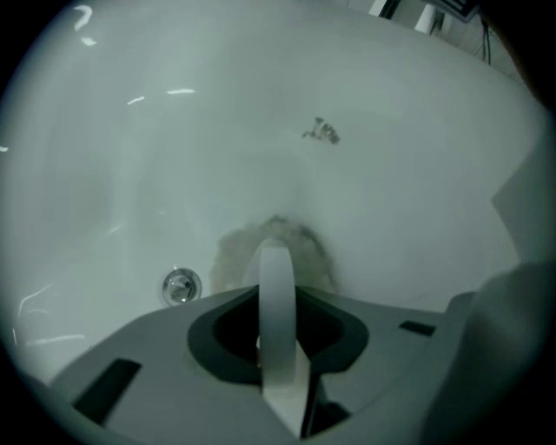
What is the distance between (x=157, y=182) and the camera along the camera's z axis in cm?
16.9
